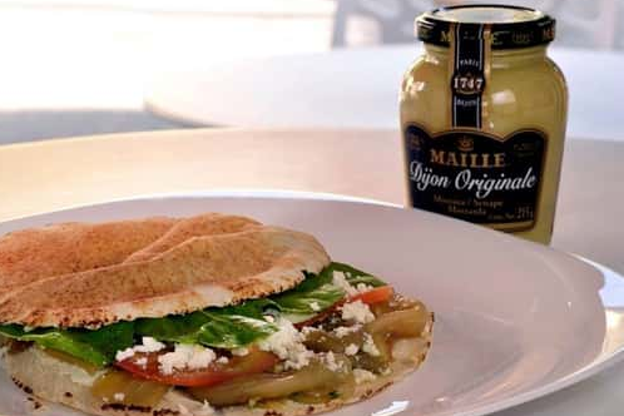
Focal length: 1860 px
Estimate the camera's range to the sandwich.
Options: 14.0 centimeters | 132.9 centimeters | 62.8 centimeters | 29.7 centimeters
62.8 centimeters
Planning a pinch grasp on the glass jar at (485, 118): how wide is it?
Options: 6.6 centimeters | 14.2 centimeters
6.6 centimeters
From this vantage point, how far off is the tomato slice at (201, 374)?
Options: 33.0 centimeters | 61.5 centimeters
61.5 centimeters
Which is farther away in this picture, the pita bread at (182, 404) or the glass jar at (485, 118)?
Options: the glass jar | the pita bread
the glass jar
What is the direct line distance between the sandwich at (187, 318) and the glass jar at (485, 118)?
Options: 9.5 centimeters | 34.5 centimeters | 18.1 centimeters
18.1 centimeters
